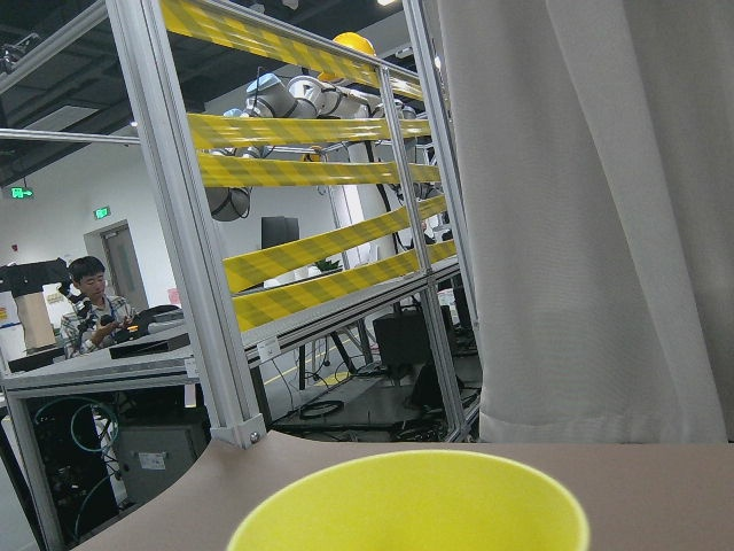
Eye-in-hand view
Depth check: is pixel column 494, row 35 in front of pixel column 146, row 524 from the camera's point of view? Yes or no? no
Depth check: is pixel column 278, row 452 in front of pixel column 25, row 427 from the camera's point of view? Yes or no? yes
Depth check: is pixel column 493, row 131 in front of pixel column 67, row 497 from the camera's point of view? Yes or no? yes
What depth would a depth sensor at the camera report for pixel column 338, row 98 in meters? The depth is 2.128 meters.
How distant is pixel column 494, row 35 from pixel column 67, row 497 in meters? 2.187 meters
